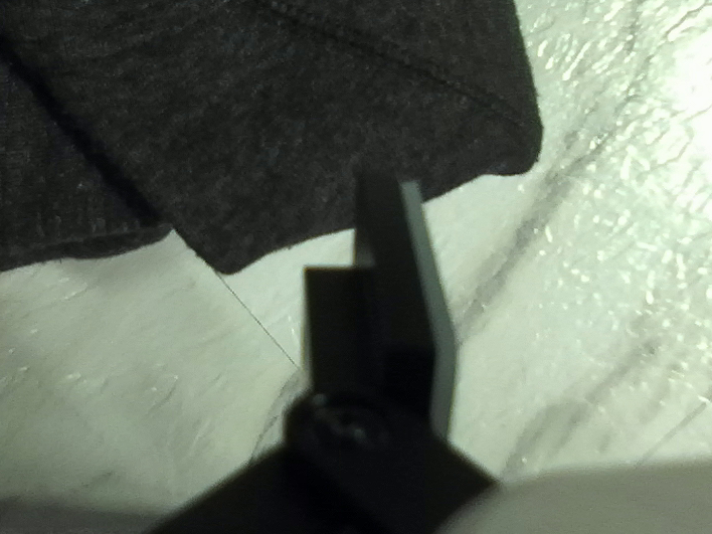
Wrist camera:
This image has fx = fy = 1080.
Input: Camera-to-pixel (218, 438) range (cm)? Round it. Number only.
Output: 35
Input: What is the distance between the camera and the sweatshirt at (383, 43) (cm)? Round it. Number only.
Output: 28
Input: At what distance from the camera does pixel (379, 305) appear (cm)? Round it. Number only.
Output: 12
